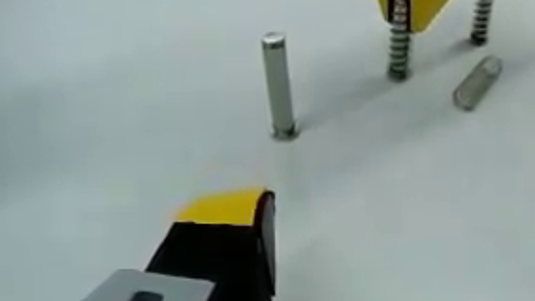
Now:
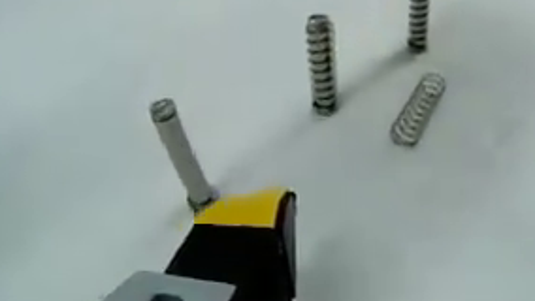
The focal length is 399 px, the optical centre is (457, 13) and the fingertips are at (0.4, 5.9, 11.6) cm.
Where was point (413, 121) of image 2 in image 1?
[472, 92]
